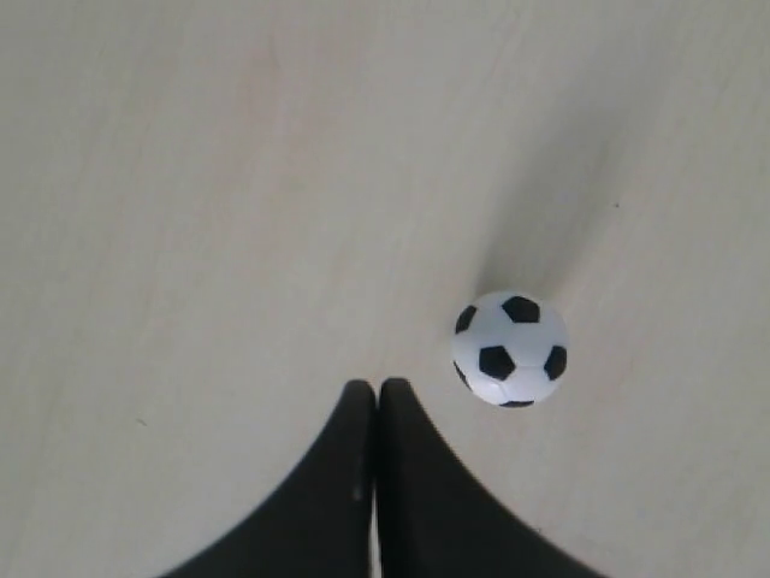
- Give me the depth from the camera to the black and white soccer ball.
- approximately 6.5 inches
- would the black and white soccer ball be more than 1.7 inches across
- no
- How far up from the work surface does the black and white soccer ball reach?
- approximately 1.4 inches
